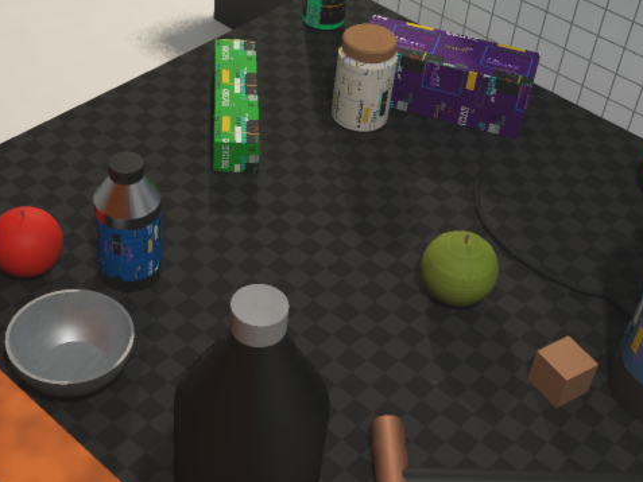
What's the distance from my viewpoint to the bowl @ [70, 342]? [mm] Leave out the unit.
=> 913
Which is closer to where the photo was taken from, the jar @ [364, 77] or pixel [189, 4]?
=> jar @ [364, 77]
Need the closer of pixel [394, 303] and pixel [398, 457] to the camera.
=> pixel [398, 457]
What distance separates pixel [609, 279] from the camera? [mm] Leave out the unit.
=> 1043
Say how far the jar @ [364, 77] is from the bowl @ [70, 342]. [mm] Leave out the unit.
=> 428
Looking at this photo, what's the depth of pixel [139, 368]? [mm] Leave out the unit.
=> 906
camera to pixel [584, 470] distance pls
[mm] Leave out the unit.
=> 872
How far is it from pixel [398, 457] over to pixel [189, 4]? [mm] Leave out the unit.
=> 2059
